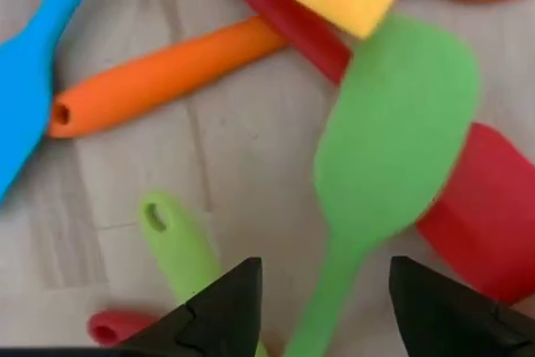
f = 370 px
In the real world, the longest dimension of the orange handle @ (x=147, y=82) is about 3.5 inches.
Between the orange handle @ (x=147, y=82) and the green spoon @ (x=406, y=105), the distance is 3.5 inches.
